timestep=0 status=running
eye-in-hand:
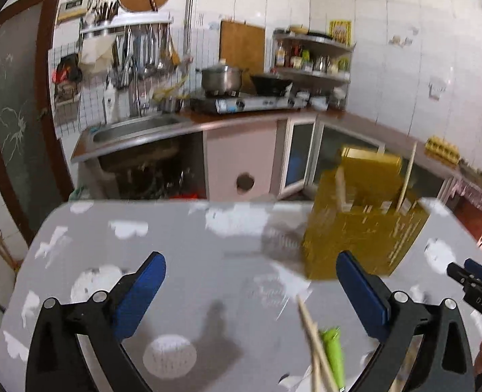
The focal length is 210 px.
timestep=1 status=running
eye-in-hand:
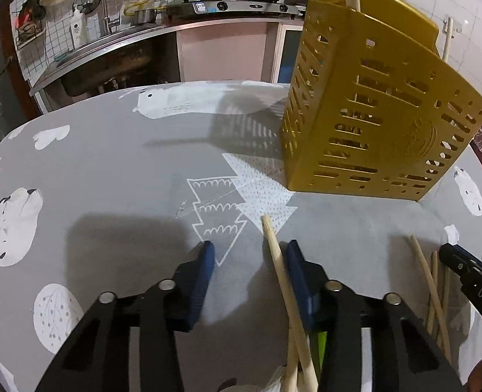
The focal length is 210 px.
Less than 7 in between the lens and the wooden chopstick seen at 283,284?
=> Yes
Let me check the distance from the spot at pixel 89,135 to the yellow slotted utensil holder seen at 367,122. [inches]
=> About 10.0 in
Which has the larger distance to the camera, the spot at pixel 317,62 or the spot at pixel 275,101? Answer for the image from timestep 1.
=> The spot at pixel 275,101
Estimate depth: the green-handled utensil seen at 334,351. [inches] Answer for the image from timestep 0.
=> About 6.5 in
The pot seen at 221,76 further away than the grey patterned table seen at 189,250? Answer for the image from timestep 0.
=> Yes
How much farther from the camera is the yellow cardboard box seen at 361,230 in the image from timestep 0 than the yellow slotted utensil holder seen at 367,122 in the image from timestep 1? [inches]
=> 4.2 in
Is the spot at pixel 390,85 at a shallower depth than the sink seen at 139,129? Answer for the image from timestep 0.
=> No
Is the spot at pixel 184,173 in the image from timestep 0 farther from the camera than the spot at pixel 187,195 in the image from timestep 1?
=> Yes
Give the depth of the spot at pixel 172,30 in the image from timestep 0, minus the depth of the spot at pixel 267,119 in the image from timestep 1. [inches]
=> 31.7 in
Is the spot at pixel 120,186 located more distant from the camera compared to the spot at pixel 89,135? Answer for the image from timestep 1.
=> No
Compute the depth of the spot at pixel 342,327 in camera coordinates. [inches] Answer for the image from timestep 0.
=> About 7.7 in
